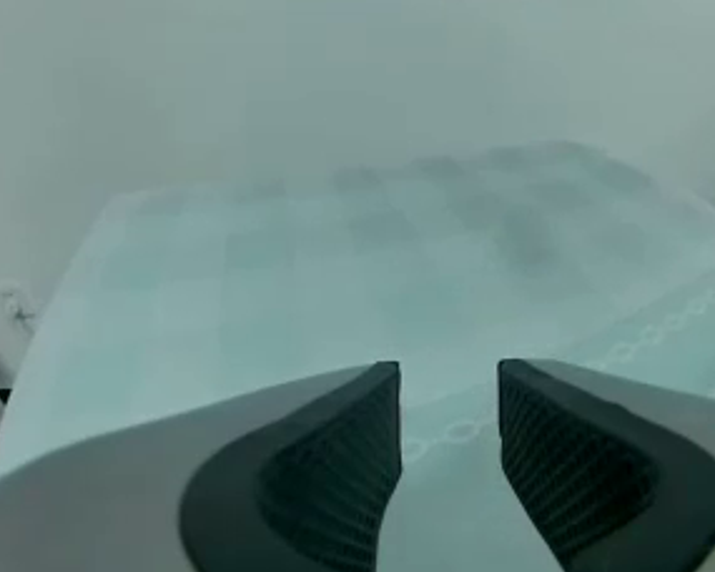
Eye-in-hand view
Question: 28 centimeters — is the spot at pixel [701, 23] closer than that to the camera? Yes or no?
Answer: no

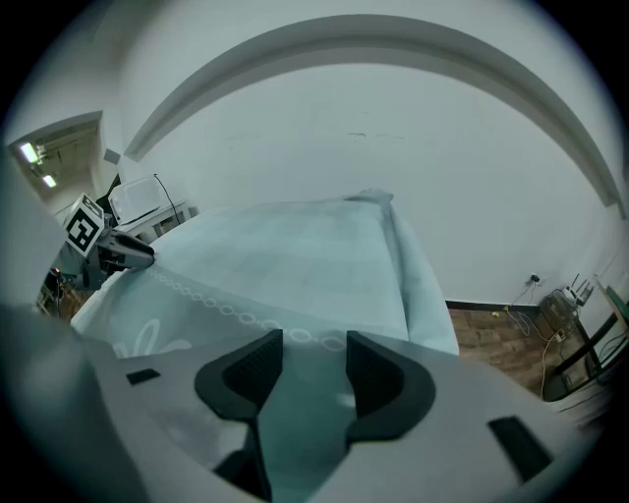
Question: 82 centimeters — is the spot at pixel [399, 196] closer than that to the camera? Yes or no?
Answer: yes

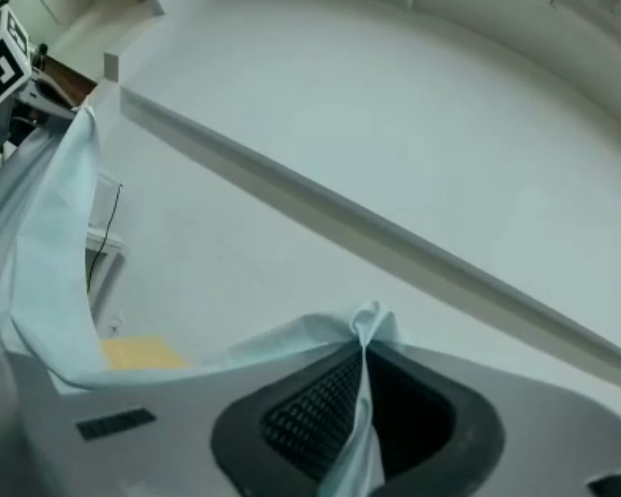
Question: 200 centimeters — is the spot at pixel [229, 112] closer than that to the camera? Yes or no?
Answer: yes

